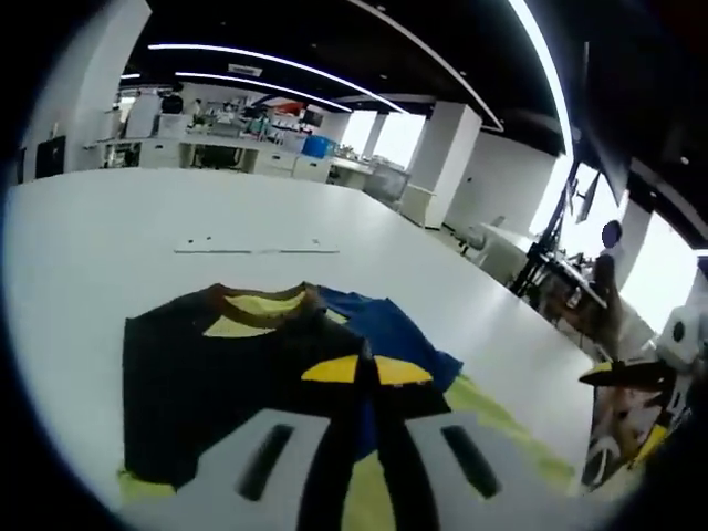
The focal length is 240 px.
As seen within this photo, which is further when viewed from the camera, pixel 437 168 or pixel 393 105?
pixel 393 105

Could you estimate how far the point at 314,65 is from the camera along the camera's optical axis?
3.64 m

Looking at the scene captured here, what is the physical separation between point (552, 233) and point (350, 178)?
2894 mm

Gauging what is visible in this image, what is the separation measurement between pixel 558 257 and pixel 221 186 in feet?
3.40

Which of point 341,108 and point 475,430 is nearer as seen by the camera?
point 475,430

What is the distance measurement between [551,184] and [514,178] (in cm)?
84.1

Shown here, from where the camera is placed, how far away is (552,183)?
10.919ft

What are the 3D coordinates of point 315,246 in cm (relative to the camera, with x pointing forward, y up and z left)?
(42.7, 2.6, 8.9)

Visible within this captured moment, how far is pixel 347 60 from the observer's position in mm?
3283

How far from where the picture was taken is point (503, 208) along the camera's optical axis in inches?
164.05

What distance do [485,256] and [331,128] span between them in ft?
19.08

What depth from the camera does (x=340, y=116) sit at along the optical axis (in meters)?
5.93

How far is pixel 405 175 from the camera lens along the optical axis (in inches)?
101.92

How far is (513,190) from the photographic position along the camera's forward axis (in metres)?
3.98

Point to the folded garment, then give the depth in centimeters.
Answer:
(277, 354), 19.0 centimeters

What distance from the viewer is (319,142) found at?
2.40 metres

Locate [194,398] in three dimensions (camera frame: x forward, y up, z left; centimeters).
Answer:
(11.8, -10.5, 12.9)

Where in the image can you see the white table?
(101, 254)

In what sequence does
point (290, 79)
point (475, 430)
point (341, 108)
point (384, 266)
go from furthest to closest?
point (341, 108), point (290, 79), point (384, 266), point (475, 430)
